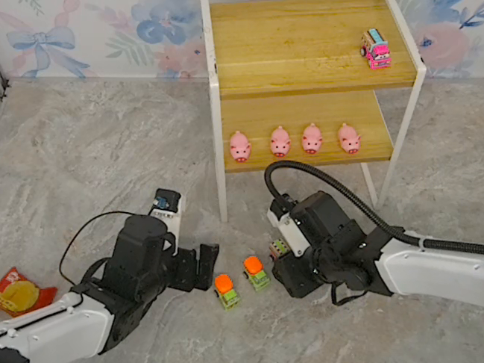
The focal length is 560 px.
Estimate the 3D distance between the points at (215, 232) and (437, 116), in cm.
53.6
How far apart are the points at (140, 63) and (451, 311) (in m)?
0.785
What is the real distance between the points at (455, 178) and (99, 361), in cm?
72.0
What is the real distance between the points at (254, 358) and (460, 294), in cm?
38.7
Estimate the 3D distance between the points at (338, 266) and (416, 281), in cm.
11.2
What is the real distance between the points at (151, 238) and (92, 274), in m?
0.093
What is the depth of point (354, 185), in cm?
105.8
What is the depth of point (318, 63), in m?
0.791
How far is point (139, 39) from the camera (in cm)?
117.9
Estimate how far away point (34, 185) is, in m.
1.062
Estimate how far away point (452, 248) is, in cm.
59.3
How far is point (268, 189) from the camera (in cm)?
81.0
